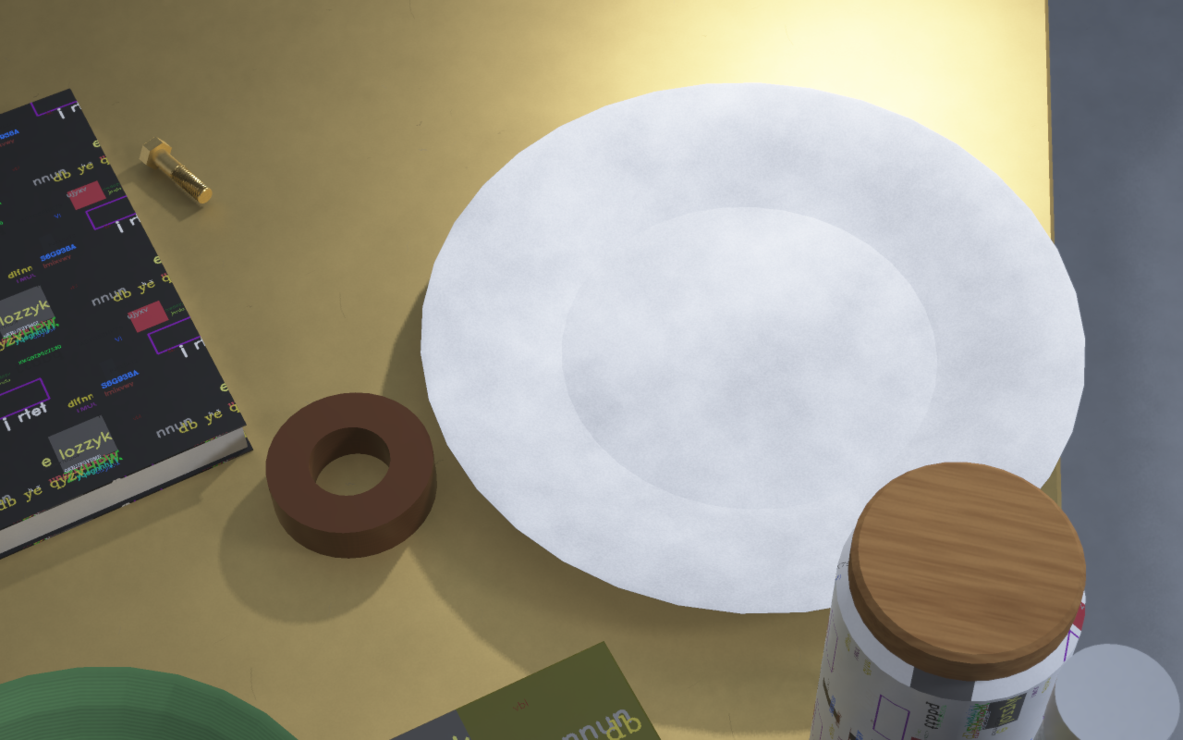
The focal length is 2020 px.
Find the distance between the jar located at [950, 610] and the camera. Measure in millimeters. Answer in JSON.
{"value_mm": 593}
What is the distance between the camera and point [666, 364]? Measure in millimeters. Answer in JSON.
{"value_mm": 832}
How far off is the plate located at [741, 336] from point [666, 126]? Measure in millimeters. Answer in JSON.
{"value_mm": 111}
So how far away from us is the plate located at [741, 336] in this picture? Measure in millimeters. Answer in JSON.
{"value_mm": 840}
